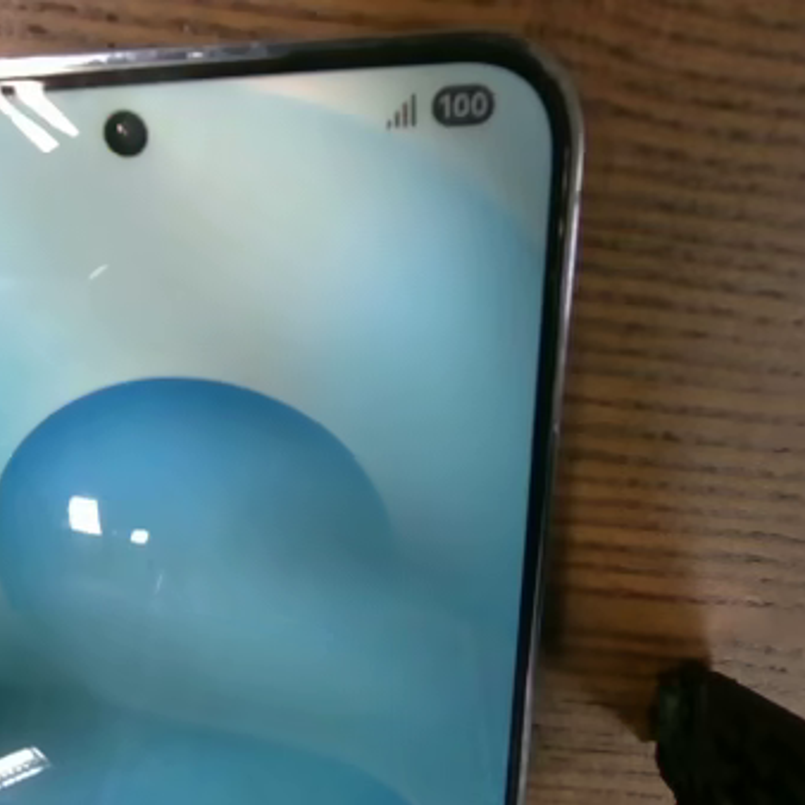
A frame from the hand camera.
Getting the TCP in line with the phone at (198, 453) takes 10 mm left and 38 mm up.
